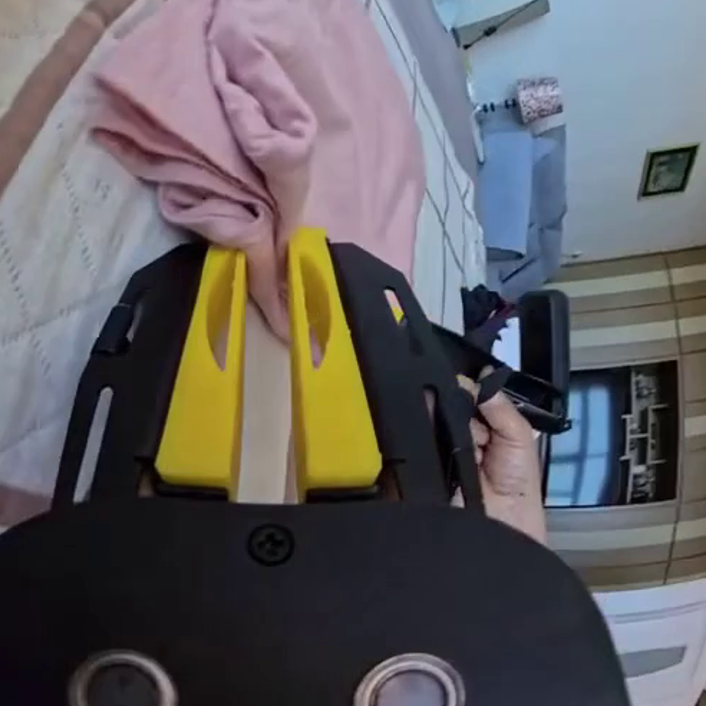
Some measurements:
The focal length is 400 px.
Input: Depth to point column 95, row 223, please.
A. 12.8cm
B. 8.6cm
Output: A. 12.8cm
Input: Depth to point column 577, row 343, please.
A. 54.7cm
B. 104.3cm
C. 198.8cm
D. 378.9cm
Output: D. 378.9cm
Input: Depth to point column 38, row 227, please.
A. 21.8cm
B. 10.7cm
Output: B. 10.7cm
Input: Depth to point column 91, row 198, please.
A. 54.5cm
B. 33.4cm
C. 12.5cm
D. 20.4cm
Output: C. 12.5cm
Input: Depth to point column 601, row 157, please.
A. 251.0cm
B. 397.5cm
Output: A. 251.0cm
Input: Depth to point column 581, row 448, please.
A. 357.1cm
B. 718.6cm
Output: A. 357.1cm
